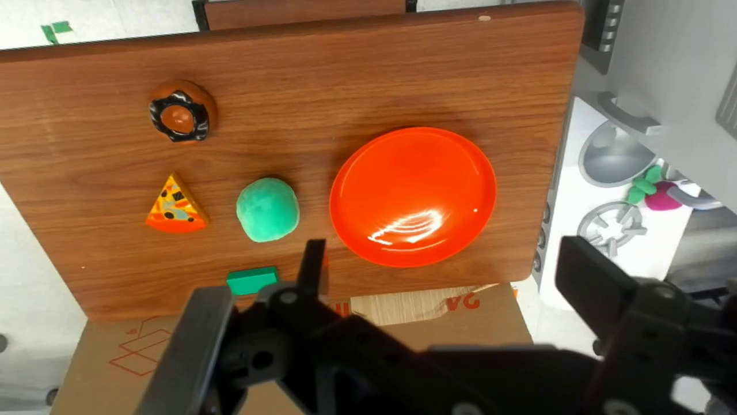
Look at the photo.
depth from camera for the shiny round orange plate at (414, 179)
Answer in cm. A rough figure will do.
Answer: Approximately 46 centimeters
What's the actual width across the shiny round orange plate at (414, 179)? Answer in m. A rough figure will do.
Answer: Approximately 0.18 meters
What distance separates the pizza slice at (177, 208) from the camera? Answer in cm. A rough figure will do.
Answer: Approximately 45 centimeters
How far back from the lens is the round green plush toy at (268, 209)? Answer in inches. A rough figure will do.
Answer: Approximately 16 inches
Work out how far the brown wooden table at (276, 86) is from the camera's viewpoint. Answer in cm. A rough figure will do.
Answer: Approximately 40 centimeters
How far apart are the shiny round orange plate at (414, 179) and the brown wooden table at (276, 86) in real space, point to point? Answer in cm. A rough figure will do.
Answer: Approximately 17 centimeters
